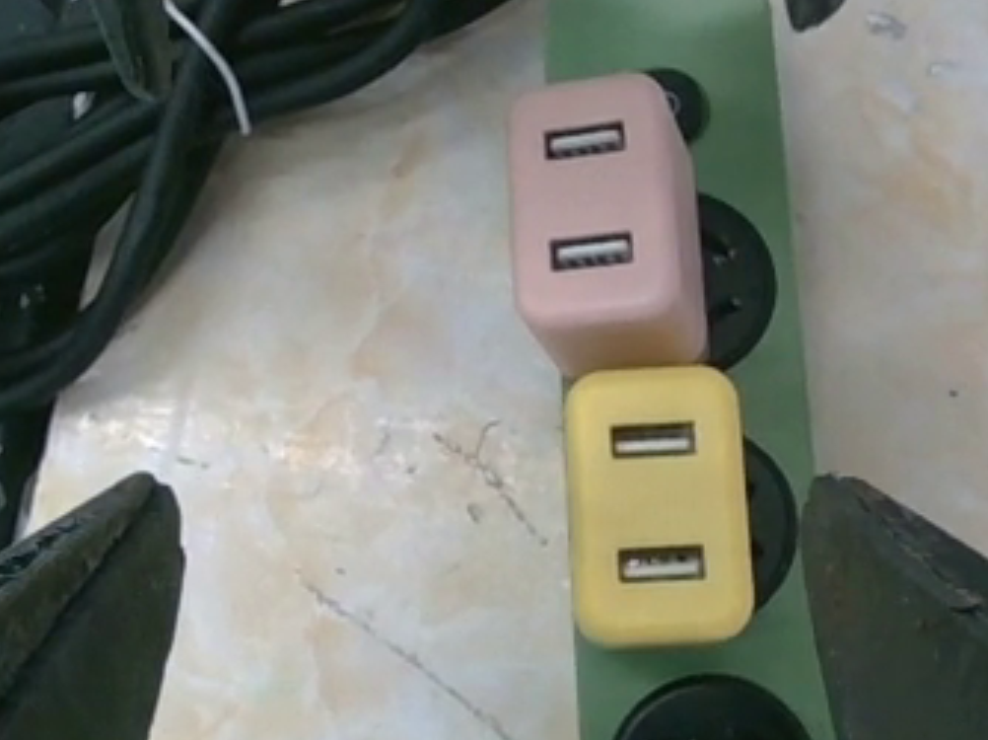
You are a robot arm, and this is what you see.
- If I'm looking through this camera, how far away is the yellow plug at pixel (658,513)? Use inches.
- 7.3 in
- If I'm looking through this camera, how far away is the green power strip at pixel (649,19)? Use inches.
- 10.0 in
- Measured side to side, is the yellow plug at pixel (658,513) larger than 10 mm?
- yes
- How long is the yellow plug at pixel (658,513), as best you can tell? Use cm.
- 4.0 cm
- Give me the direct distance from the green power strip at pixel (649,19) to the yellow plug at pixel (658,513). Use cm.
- 11.3 cm
